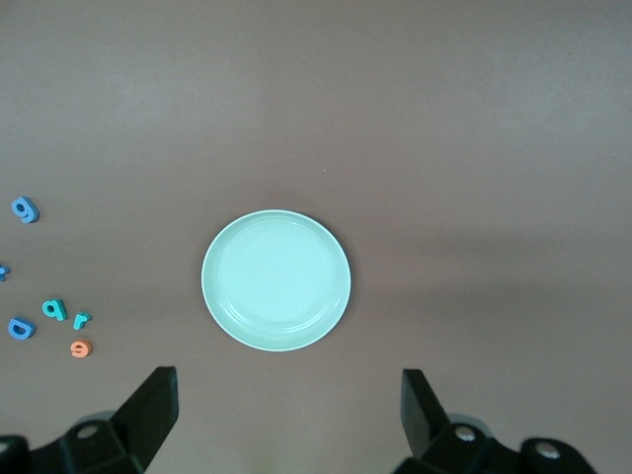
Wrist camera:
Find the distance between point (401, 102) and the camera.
47.7 centimetres
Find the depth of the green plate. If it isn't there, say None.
53.0 centimetres
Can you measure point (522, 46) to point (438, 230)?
24.5 centimetres
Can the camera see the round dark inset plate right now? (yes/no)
no
